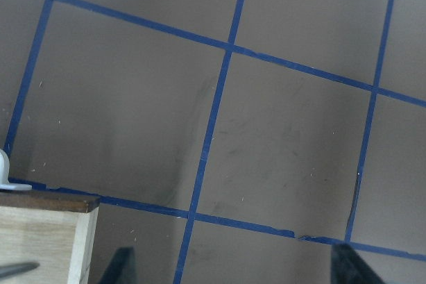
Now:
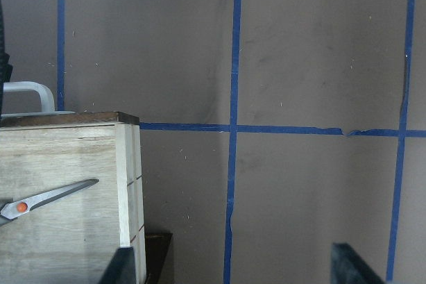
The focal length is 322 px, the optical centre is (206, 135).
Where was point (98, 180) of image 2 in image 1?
[38, 265]
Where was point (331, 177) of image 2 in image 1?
[278, 280]
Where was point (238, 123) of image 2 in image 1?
[197, 211]
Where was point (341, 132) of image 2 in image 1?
[293, 236]
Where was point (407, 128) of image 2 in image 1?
[351, 240]
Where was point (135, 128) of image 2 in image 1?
[95, 211]
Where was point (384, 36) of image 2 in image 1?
[341, 152]
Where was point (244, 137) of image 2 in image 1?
[201, 226]
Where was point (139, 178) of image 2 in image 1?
[88, 268]
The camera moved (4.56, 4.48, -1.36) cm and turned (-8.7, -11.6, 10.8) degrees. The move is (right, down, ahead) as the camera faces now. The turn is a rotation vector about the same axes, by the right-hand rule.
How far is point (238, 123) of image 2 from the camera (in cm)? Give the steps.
Same point in image 1: (197, 211)
Lens distortion: small
Without the rotation = (197, 211) rotated by (8.7, 11.6, -10.8) degrees = (272, 156)
Shift in x = 272 - 238 = 34 px
Pixels from centre = 272 - 206 = 66 px
Depth = (focal length * move right - pixels from centre * move ahead) / shift = (322 * 4.56 - 66 * (-1.36)) / 34 = (1468.32 - (-89.76)) / 34 = 1558.08 / 34 = 45.8 cm
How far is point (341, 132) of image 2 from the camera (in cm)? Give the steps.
Same point in image 1: (293, 236)
Lens distortion: small
Without the rotation = (293, 236) rotated by (8.7, 11.6, -10.8) degrees = (378, 166)
Shift in x = 378 - 341 = 37 px
Pixels from centre = 378 - 206 = 172 px
Depth = (focal length * move right - pixels from centre * move ahead) / shift = (322 * 4.56 - 172 * (-1.36)) / 37 = (1468.32 - (-233.92)) / 37 = 1702.24 / 37 = 46.0 cm
